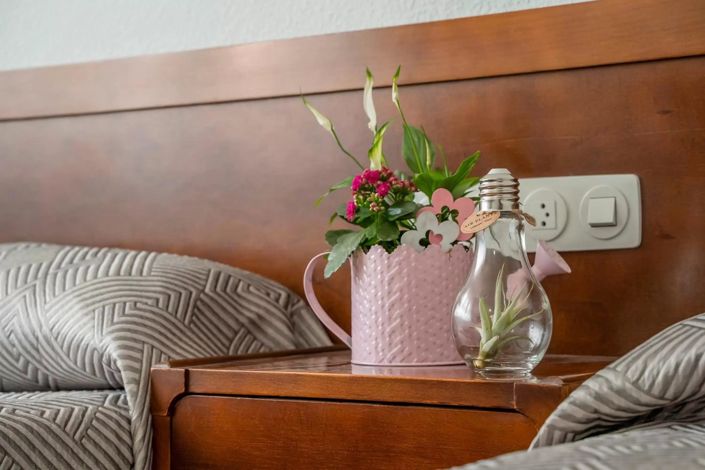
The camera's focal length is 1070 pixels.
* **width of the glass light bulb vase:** 0.075 meters
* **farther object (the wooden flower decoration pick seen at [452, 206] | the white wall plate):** the white wall plate
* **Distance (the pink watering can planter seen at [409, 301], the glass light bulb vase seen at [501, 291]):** 0.122 meters
